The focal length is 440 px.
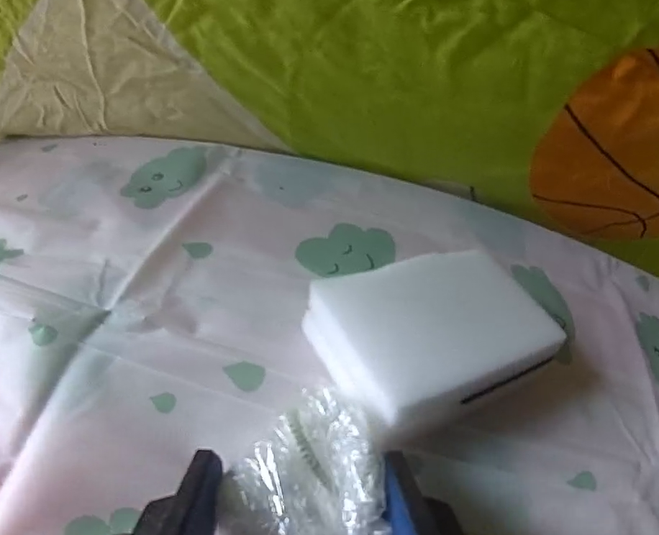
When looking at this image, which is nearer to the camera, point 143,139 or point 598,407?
point 598,407

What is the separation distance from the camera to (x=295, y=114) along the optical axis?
0.229 m

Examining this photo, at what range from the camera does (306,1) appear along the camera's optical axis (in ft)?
0.580

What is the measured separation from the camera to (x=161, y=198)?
0.222 m

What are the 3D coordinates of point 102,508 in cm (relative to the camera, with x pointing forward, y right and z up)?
(9.8, -6.4, -6.5)

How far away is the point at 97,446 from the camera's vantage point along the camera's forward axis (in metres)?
0.112

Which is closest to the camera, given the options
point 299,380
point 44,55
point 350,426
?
point 350,426

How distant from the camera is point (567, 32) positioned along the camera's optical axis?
15.7 cm

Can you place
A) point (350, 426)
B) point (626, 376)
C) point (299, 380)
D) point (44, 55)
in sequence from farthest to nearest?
point (44, 55), point (626, 376), point (299, 380), point (350, 426)

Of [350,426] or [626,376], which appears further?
[626,376]

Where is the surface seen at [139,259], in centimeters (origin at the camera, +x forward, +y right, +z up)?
(18.2, -8.3, 0.6)

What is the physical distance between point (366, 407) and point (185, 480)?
55mm

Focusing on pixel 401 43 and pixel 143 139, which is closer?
pixel 401 43

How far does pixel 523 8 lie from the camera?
157 millimetres

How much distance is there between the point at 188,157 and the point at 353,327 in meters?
0.174

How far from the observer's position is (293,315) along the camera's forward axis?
170 millimetres

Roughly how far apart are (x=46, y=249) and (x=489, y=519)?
217mm

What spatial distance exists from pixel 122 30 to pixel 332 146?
136 mm

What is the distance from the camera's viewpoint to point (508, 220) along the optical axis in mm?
250

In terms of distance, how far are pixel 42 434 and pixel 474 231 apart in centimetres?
22.7

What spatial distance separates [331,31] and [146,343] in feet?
0.520

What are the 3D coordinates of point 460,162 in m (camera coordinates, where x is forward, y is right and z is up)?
(0.230, 0.072, 0.059)

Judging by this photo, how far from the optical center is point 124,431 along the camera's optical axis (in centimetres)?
11.8
